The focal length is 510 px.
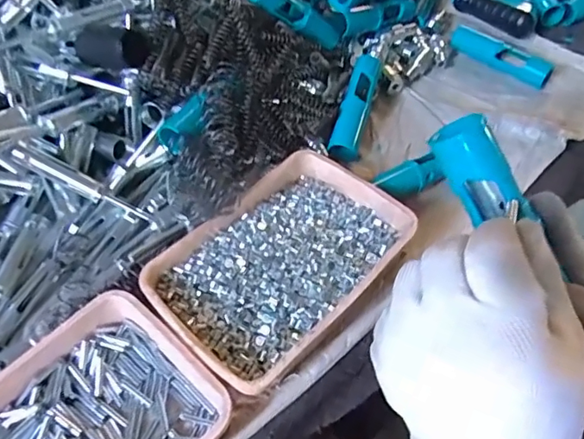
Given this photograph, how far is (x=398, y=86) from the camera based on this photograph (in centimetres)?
58.7

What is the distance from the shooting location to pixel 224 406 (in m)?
0.335

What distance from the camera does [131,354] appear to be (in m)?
0.386

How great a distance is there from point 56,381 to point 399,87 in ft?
1.485

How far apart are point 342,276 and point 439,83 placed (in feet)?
1.025

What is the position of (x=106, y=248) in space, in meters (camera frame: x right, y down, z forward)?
(-0.159, 0.025, 0.441)

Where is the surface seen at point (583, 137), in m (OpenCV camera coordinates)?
(0.295, -0.083, 0.519)

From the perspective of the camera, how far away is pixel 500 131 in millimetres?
534

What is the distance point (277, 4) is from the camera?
51.3cm

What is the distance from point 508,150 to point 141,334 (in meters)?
0.394

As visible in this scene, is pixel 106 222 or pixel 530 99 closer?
pixel 106 222

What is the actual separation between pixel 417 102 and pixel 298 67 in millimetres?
143

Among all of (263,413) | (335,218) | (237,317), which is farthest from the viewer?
(335,218)

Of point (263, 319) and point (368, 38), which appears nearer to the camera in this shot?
point (263, 319)

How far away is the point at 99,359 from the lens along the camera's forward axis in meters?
0.383

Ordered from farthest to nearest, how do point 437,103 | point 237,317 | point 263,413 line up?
point 437,103
point 237,317
point 263,413

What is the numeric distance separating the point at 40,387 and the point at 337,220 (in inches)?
10.40

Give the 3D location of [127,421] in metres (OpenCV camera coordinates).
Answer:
(-0.117, 0.143, 0.363)

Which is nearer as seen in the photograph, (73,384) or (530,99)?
(73,384)

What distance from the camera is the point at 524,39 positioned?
2.120 ft

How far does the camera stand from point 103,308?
38.5 centimetres

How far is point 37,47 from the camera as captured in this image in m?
0.461

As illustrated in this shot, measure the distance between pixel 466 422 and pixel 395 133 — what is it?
388 mm
